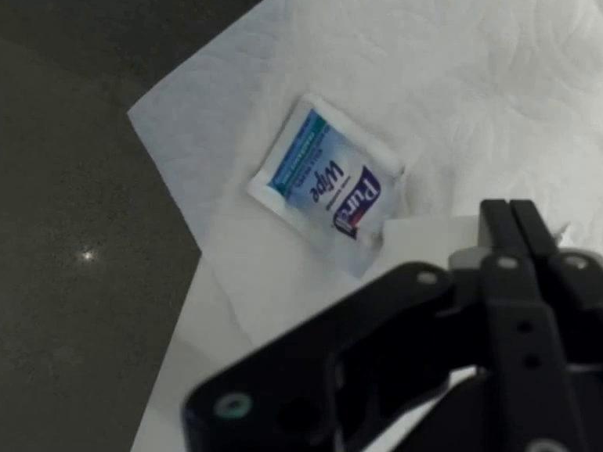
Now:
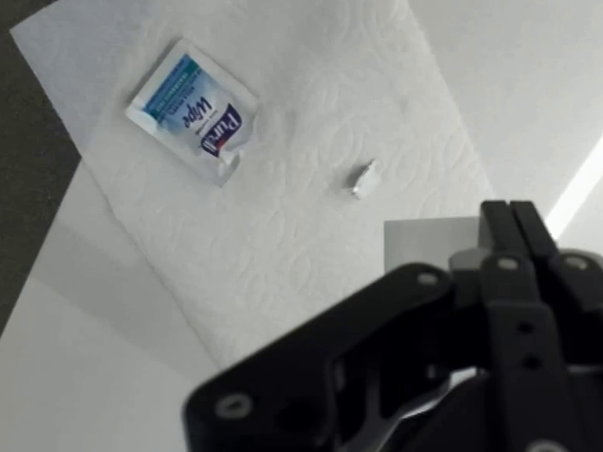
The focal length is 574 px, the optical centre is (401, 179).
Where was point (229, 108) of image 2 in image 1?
[364, 172]
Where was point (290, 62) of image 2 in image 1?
[442, 104]
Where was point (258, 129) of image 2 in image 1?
[407, 196]
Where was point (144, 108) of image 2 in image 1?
[270, 183]
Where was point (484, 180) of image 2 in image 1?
out of view
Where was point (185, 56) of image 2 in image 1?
[311, 113]
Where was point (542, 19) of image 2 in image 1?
out of view
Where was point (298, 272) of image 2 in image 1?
hidden
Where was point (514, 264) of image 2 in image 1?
on the gripper
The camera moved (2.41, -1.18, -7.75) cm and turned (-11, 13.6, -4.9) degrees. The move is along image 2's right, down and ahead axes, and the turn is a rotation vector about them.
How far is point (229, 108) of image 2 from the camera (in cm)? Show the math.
Same point in image 1: (364, 172)
Lens distortion: small
Corrected for the turn = (364, 172) rotated by (11, -13.6, 4.9) degrees = (225, 47)
Disparity in y = 47 - 108 = -61 px
Pixels from centre = 47 - 179 = -132 px
Depth = (focal length * move down - pixels from centre * move ahead) / disparity = (574 * (-1.18) - (-132) * (-7.75)) / (-61) = (-677.32 - 1023) / (-61) = -1700.32 / (-61) = 27.9 cm
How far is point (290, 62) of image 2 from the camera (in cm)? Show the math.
Same point in image 1: (442, 104)
Lens distortion: small
Corrected for the turn = (442, 104) rotated by (11, -13.6, 4.9) degrees = (315, -16)
Disparity in y = -16 - 62 = -78 px
Pixels from centre = -16 - 179 = -195 px
Depth = (focal length * move down - pixels from centre * move ahead) / disparity = (574 * (-1.18) - (-195) * (-7.75)) / (-78) = (-677.32 - 1511.25) / (-78) = -2188.57 / (-78) = 28.1 cm
